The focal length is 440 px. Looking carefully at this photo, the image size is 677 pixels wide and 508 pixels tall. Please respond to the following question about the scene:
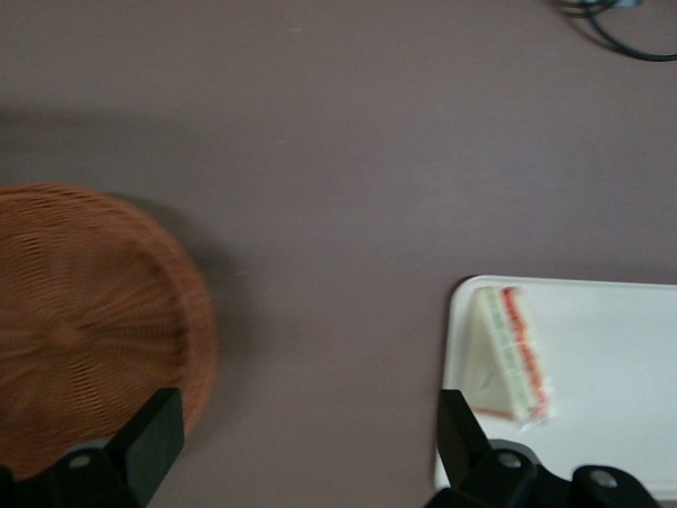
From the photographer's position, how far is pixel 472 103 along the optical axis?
0.463 meters

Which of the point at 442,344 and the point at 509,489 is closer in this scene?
the point at 509,489

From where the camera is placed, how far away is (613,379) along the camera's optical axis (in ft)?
1.661

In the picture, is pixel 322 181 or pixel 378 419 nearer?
pixel 322 181

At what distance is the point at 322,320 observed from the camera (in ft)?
1.535

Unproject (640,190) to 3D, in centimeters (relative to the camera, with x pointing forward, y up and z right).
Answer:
(48.9, 7.3, 34.5)

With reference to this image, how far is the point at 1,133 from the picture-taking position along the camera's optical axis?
16.63 inches

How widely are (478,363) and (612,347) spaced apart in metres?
0.165

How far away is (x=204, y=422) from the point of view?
1.528 feet

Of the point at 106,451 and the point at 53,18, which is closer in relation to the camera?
the point at 106,451

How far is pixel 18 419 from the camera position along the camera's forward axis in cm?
43.2

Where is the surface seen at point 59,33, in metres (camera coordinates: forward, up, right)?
(0.420, 0.211, -0.266)

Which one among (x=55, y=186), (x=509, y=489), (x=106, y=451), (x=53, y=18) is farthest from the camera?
(x=53, y=18)

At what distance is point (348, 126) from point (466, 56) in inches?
5.77

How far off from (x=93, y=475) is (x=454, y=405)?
3.80 inches

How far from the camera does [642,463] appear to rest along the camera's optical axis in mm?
521

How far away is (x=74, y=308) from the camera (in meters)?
0.427

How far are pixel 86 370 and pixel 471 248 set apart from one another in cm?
41.8

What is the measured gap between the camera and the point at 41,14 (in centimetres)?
41.8

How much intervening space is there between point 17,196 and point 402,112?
364 millimetres

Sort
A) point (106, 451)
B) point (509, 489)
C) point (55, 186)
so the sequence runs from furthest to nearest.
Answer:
1. point (55, 186)
2. point (106, 451)
3. point (509, 489)

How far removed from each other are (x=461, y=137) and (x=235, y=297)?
29.3 cm

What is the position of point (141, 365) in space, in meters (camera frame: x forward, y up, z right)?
(0.439, -0.112, -0.198)
